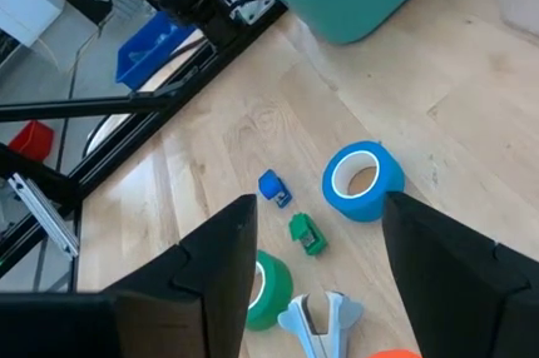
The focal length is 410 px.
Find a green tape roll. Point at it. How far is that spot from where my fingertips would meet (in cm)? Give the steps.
Where the fingertips would meet: pixel (320, 209), depth ≈ 10.9 cm
Green tape roll: pixel (271, 303), depth ≈ 31.5 cm
Forward = object depth - fingertip depth = 31.5 - 10.9 = 20.6 cm
Right of the fingertips ≈ -1.8 cm
Down from the fingertips ≈ 10.9 cm
Distance = sqrt(forward^2 + right^2 + down^2) = sqrt(20.6^2 + (-1.8)^2 + 10.9^2) = 23.4 cm
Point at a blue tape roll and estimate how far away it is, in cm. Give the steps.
Position in the image: (362, 154)
Opposite edges: (338, 209), (387, 150)
Apparent span = sqrt((387 - 338)^2 + (209 - 150)^2) = 77 px
Real span ≈ 6.0 cm
Depth = focal length * real span / apparent span = 410 * 6.0 / 77 = 31.9 cm
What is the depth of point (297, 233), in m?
0.34
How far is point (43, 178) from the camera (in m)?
0.61
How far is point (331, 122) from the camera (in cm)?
41.2
